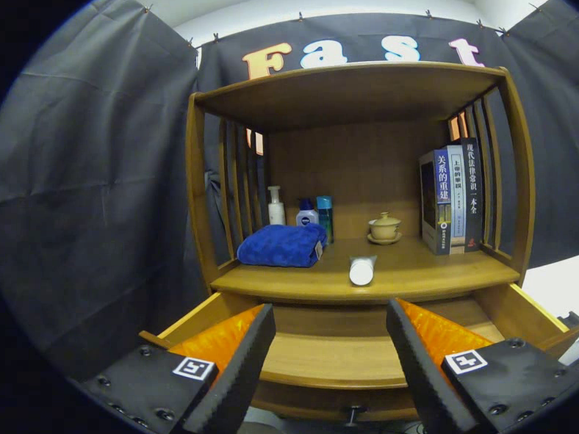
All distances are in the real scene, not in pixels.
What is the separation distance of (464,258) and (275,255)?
1.254 ft

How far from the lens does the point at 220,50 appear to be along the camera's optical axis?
3.245 ft

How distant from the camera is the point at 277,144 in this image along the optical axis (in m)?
0.689

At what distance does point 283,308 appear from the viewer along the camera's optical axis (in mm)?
531

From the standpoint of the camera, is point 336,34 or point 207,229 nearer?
point 207,229

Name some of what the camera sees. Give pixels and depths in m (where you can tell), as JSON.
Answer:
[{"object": "countertop", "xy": [440, 270], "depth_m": 0.354}, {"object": "white box", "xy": [576, 286]}, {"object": "lidded cup", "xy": [383, 228], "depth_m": 0.560}, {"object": "folded blue towel", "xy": [282, 245], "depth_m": 0.484}, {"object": "drawer", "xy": [329, 359], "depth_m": 0.353}, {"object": "white tube", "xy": [361, 269], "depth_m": 0.355}]

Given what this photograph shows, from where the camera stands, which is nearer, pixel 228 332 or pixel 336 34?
pixel 228 332

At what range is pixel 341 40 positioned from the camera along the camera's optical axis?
779mm

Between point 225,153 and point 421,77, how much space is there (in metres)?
0.416

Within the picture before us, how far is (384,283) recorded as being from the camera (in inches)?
13.96

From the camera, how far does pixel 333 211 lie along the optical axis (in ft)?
2.220

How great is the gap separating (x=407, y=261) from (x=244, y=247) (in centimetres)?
33.9

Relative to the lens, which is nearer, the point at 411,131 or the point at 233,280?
the point at 233,280

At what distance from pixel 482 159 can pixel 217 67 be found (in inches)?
50.86

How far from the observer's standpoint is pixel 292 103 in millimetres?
446

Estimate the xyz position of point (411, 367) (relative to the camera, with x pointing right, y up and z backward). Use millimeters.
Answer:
(50, -79, -77)

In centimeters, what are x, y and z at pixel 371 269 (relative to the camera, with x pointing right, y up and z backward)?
(12.5, -9.4, -35.1)

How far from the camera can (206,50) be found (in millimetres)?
1003
